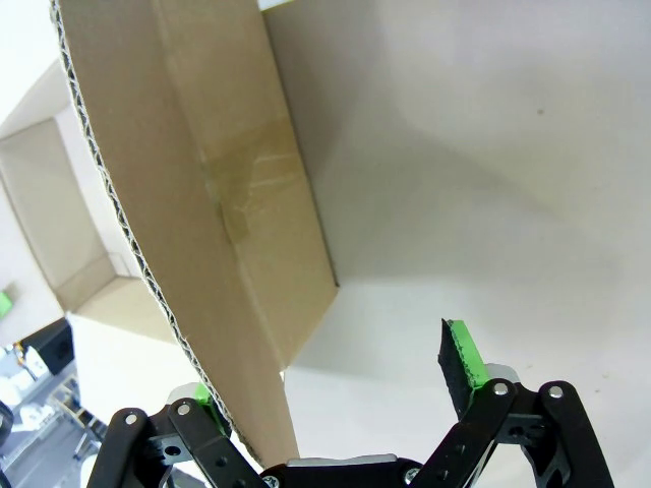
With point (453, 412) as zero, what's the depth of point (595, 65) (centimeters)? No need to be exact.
-18

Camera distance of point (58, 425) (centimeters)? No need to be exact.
385

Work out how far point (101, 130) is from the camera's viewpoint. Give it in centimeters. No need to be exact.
10

